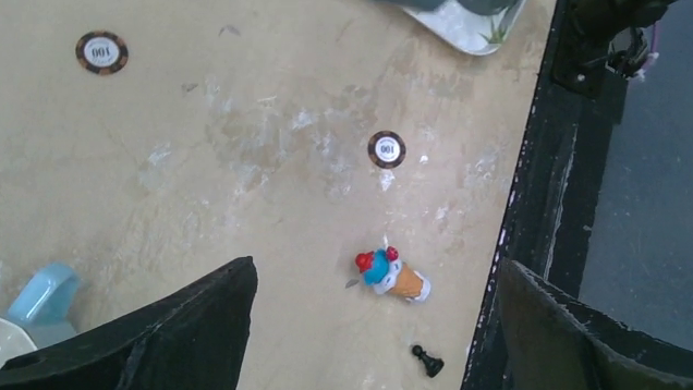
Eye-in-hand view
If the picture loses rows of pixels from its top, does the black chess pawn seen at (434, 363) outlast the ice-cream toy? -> yes
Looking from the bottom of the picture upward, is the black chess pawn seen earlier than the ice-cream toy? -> yes
